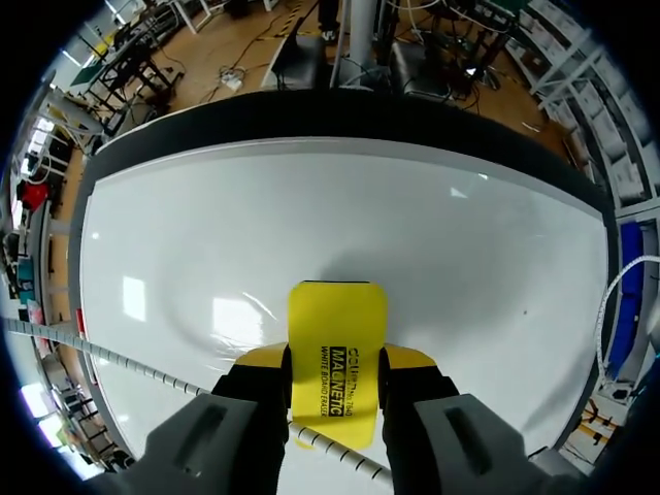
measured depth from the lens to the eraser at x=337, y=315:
9.5 centimetres.
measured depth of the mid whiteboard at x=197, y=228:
15.2 centimetres.
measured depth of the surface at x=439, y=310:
14.4 centimetres.
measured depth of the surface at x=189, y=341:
14.5 centimetres.
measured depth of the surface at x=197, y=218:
15.3 centimetres.
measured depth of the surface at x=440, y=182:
15.1 centimetres.
